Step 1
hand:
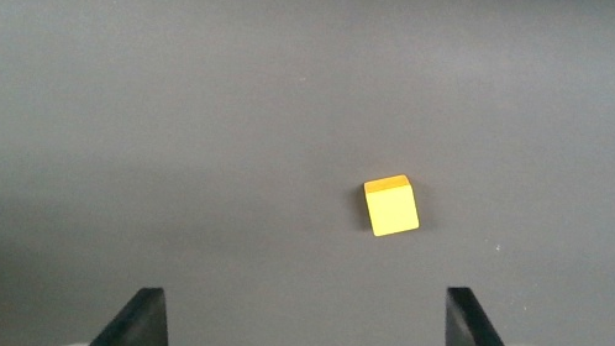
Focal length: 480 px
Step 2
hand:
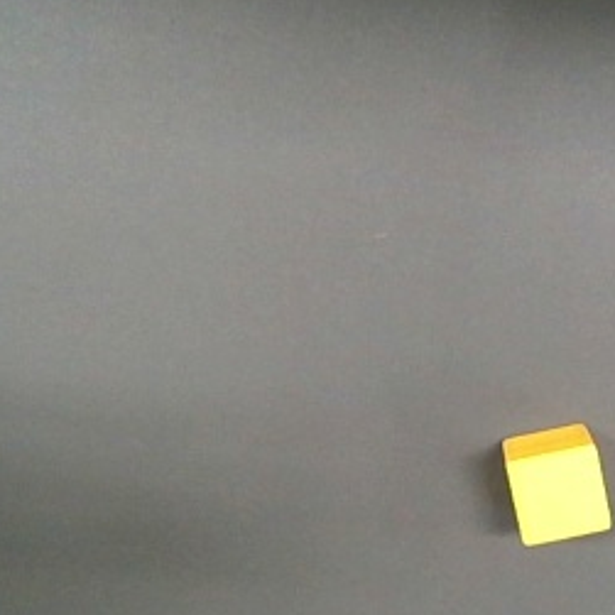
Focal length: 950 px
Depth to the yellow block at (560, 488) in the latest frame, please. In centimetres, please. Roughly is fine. 52
